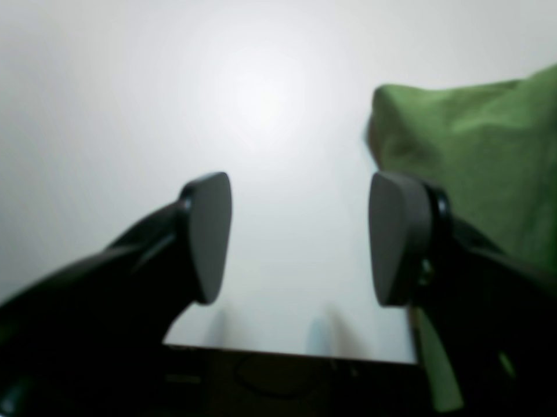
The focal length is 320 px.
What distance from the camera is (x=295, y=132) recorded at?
0.206m

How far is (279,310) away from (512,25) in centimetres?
25.7

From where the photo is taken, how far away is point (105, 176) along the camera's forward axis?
20.5 cm

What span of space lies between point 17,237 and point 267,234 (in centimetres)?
14.9

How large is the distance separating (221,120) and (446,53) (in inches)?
6.38

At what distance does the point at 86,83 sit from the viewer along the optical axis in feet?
0.704

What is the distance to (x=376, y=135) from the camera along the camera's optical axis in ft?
0.671

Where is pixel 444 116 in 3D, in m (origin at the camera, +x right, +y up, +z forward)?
(0.109, 0.060, 0.199)

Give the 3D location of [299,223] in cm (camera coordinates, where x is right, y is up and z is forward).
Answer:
(1.3, -0.9, 19.7)

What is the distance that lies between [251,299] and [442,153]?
0.148 meters

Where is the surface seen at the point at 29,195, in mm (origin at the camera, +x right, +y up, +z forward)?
(-151, 8, 204)

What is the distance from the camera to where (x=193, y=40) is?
217mm

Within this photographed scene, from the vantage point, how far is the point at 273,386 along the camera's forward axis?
0.183 metres

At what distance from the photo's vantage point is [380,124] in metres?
0.202

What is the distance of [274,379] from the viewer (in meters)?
0.183

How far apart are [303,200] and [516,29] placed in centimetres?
19.9

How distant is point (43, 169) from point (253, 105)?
0.136 m

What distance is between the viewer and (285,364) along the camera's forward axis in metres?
0.184
